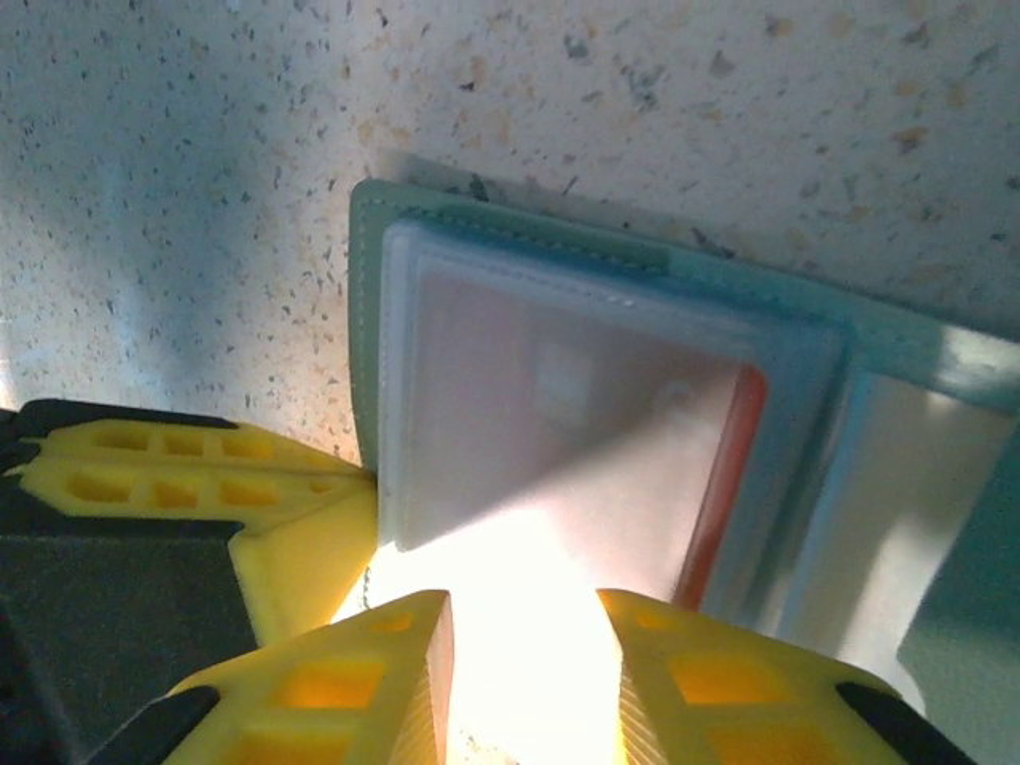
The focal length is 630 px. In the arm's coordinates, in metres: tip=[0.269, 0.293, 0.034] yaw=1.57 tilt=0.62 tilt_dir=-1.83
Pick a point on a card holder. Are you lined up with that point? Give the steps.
Card holder: at (638, 415)
Going straight down, the gripper lands at: (570, 573)
Error right in the picture: about 0.011 m
Error up in the picture: about 0.031 m
Picture right, in the arm's axes = (cos(yaw), sin(yaw)) = (cos(1.57), sin(1.57)) = (0.001, 1.000)
Picture up, in the arm's axes = (-sin(yaw), cos(yaw)) = (-1.000, 0.001)
Move = error right * picture right + error up * picture up = 0.011 * (0.001, 1.000) + 0.031 * (-1.000, 0.001) = (-0.031, 0.011) m
Goal = tip + move = (0.269, 0.293) + (-0.031, 0.011) = (0.238, 0.304) m
Distance to move = sqrt((-0.031)^2 + 0.011^2) = 0.033 m
Lined up (within 0.02 m)? 0.033 >= 0.02, so no
